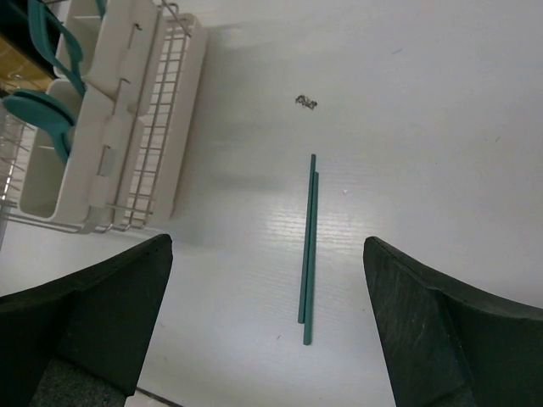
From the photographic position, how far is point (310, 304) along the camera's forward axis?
14.11 inches

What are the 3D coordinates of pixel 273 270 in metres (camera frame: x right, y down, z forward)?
(-0.006, 0.079, 0.384)

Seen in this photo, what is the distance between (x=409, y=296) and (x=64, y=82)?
33.7cm

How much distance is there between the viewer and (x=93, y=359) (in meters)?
0.088

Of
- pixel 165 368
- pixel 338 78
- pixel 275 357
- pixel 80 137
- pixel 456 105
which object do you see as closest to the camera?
pixel 80 137

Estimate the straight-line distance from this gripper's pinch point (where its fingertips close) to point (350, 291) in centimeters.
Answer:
22.6

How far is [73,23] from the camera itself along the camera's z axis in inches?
12.40

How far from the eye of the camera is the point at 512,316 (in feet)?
0.198

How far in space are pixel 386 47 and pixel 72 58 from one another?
0.317 m

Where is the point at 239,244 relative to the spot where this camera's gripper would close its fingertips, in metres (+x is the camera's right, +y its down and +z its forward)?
(-0.042, 0.034, 0.258)

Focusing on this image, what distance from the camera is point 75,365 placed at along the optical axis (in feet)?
0.263

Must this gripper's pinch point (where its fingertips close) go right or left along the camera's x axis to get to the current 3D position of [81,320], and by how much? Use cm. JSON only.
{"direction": "left", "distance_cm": 4.4}

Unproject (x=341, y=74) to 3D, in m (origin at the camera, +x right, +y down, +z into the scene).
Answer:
(0.074, -0.150, 0.392)

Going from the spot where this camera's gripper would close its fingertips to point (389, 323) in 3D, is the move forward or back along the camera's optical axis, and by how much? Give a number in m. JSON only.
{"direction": "back", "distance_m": 0.035}

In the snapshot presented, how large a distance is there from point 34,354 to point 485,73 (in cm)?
40.2

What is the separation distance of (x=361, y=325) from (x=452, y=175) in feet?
0.576

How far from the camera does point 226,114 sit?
17.59 inches

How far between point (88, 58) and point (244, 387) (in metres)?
0.386

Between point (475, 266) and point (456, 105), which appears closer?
point (475, 266)

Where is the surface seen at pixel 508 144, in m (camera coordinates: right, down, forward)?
(0.218, -0.054, 0.313)

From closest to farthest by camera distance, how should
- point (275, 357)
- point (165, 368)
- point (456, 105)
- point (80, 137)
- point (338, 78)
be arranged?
point (80, 137), point (456, 105), point (275, 357), point (338, 78), point (165, 368)

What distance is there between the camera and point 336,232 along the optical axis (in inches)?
14.29

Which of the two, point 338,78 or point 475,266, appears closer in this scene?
point 475,266

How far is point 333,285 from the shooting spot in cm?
35.4

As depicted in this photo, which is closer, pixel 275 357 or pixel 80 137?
pixel 80 137

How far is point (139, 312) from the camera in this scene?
0.116 metres
